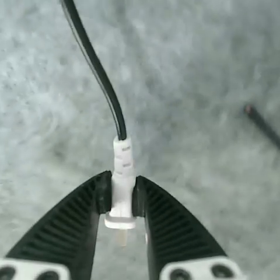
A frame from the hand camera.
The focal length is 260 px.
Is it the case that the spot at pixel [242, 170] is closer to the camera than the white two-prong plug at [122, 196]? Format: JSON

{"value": false}

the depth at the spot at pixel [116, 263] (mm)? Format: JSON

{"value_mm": 224}

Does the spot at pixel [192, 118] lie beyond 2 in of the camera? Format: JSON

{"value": true}

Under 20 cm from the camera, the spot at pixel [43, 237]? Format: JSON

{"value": true}

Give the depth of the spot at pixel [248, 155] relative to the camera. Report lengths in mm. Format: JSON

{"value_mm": 144}

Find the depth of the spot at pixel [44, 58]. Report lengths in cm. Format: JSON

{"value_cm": 11.6}

